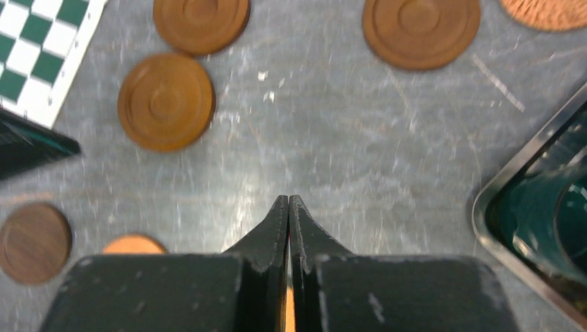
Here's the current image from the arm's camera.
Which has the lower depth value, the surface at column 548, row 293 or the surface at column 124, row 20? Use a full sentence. Comparing the surface at column 548, row 293 with the surface at column 124, row 20, the nearer to the camera is the surface at column 548, row 293.
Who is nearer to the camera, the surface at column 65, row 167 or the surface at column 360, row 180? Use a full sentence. Looking at the surface at column 65, row 167 and the surface at column 360, row 180, the camera sits closer to the surface at column 360, row 180.
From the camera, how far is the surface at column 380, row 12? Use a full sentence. Seen from the camera, the surface at column 380, row 12 lies at a depth of 11.7 inches.
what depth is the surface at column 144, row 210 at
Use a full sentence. Measured from the camera, the surface at column 144, row 210 is 12.6 inches away.
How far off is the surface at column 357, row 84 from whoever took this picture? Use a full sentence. The surface at column 357, row 84 sits 11.9 inches from the camera.
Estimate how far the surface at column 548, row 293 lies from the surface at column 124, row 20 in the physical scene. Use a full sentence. The surface at column 124, row 20 and the surface at column 548, row 293 sit about 20.1 inches from each other.
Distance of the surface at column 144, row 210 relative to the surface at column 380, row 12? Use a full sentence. Going straight from the surface at column 380, row 12 to the surface at column 144, row 210 covers 12.6 inches.
